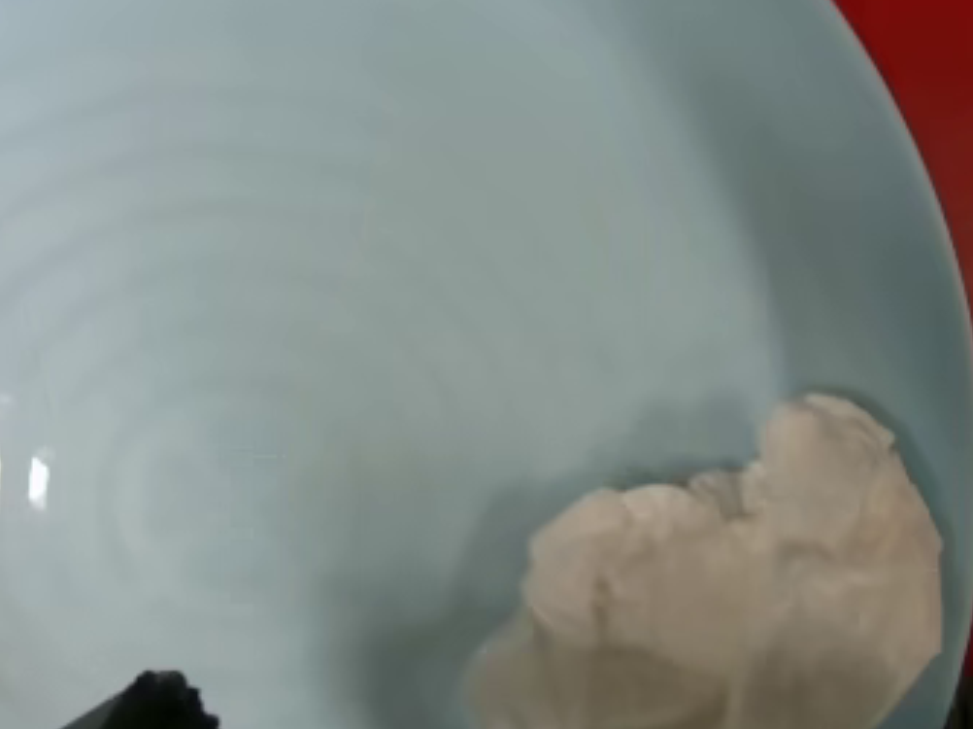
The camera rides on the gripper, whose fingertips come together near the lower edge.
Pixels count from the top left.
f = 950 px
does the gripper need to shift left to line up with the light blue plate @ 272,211 yes
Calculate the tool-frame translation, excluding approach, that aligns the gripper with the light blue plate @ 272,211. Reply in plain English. In gripper coordinates, pointing the fingers straight at the light blue plate @ 272,211 calls for a shift of 1.5 inches to the left and 1.5 inches up.
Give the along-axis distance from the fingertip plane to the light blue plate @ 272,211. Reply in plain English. The forward offset of the light blue plate @ 272,211 from the gripper's fingertips along the gripper's pointing direction is 1.9 inches.
